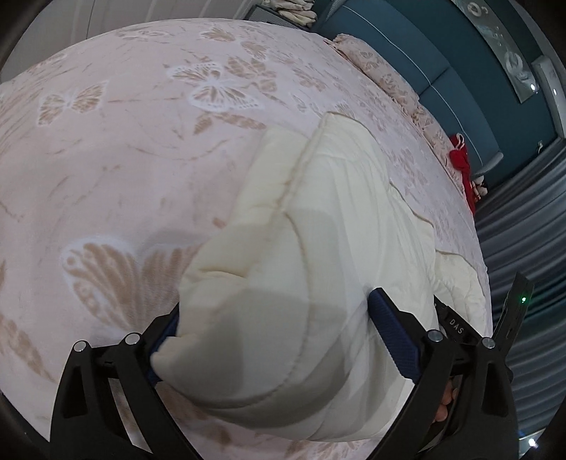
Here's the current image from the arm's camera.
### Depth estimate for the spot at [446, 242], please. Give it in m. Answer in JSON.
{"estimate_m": 0.432}

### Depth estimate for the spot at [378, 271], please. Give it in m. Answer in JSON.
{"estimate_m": 0.138}

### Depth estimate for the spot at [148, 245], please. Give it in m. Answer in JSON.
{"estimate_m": 0.103}

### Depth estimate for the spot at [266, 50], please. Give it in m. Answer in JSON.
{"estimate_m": 0.330}

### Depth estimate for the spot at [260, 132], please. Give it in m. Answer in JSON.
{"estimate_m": 0.202}

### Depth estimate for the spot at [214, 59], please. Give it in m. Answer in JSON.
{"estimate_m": 0.219}

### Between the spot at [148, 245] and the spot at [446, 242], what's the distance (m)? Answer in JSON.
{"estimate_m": 0.583}

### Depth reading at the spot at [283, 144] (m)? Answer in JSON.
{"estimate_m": 0.188}

